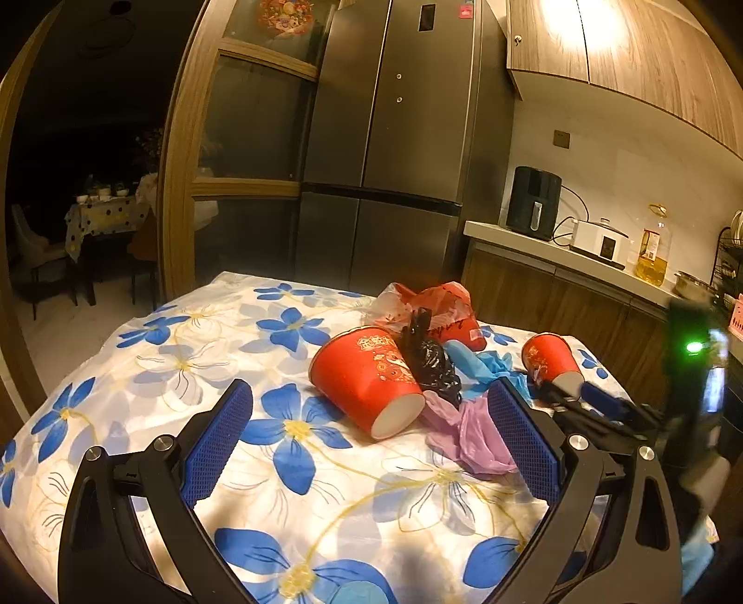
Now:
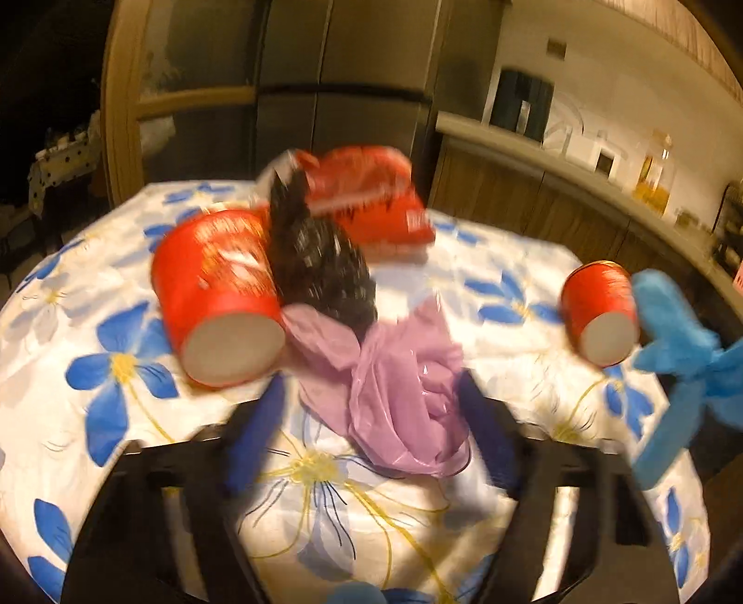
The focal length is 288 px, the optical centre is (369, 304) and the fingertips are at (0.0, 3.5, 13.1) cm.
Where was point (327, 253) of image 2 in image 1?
[441, 361]
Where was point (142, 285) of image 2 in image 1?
[283, 370]
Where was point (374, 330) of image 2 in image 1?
[464, 403]
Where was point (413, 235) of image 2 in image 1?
[474, 343]
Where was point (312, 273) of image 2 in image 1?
[435, 372]
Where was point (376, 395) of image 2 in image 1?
[477, 435]
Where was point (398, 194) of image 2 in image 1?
[464, 316]
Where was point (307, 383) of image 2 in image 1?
[431, 434]
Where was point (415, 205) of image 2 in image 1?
[474, 323]
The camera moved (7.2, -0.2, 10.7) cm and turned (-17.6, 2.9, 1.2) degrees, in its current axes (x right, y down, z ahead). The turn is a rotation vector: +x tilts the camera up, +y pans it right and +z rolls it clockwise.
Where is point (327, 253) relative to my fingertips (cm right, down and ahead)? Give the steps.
In image 1: (441, 361)
Lens distortion: small
Corrected for the turn = (441, 361) rotated by (17.6, -2.9, -1.2) degrees = (425, 270)
Disparity in x = 425 - 327 = 98 px
Pixels from centre = 425 - 369 = 56 px
Depth = (focal length * move right - pixels from centre * move ahead) / disparity = (288 * 7.2 - 56 * 10.7) / 98 = (2073.6 - 599.2) / 98 = 1474.4 / 98 = 15.0 cm
Right of the camera = (x - centre x) * depth / focal length = (327 - 369) * 15.0 / 288 = -2.2 cm
Down from the camera = (y - centre y) * depth / focal length = (253 - 304) * 15.0 / 288 = -2.7 cm
Offset = (right, down, depth) - fingertips = (-2.2, -2.7, 15.0) - (0.0, 3.5, 13.1) = (-2.2, -6.2, 1.9) cm
Would closing now pinch that exact spot? no
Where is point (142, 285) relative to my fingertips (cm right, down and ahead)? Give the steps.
In image 1: (283, 370)
Lens distortion: too large to triangulate
Depth by eye: about 16.7 cm
Right of the camera: about -17.2 cm
Down from the camera: about -1.5 cm
Offset = (right, down, depth) - fingertips = (-17.2, -1.5, 16.7) - (0.0, 3.5, 13.1) = (-17.2, -5.0, 3.6) cm
Would closing now pinch that exact spot? no
